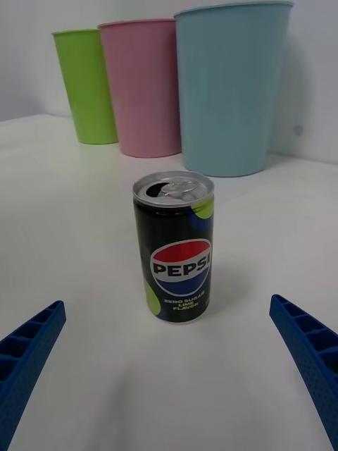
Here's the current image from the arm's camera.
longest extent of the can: 110 millimeters
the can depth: 159 millimeters
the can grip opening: 48 millimeters
